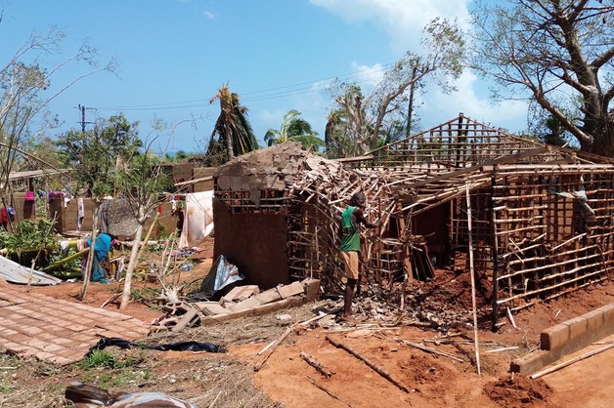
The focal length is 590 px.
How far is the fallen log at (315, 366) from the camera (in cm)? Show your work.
Edges: (299, 353), (331, 376)
True size ≈ 44.0 cm
Size in pixels = √((331 − 299)² + (376 − 353)²) = 39 px
Depth = focal length × true size ÷ size in pixels = 590 × 44.0 ÷ 39 = 665.6 cm
